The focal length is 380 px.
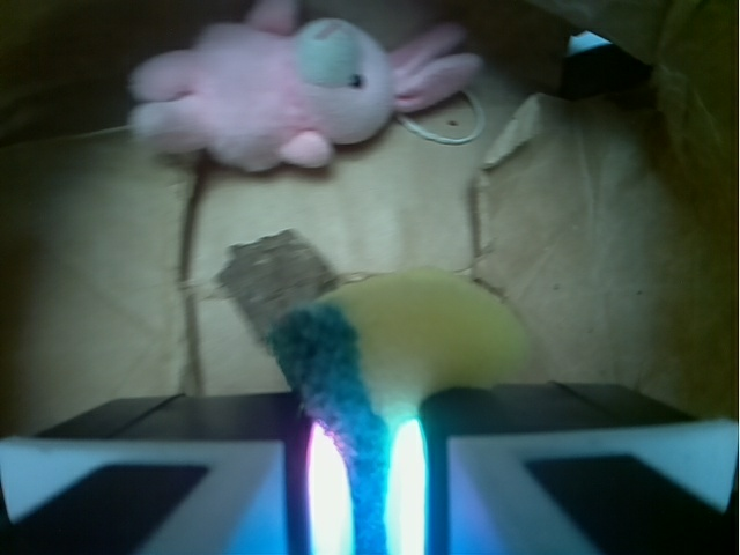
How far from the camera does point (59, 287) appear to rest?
12.7cm

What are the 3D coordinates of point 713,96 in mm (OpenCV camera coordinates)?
(92, -47, 84)

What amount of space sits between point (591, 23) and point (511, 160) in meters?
0.049

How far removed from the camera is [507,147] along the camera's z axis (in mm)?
122

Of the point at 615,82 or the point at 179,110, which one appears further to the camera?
the point at 615,82

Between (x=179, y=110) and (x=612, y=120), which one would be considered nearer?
(x=179, y=110)

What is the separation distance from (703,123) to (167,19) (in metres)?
0.162

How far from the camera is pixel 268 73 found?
10.9 centimetres

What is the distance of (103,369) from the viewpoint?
0.128 meters

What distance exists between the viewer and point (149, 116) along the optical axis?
10.1cm

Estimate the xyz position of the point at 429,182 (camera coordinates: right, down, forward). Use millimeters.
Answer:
(29, -37, 139)

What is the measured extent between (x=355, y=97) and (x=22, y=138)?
12.0 centimetres

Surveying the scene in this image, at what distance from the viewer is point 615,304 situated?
143mm

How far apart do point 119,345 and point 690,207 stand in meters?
0.209

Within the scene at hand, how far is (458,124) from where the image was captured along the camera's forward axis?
14.1cm

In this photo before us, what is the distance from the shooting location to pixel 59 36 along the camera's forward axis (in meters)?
0.107

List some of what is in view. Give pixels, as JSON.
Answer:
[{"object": "green sponge", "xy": [394, 347]}]
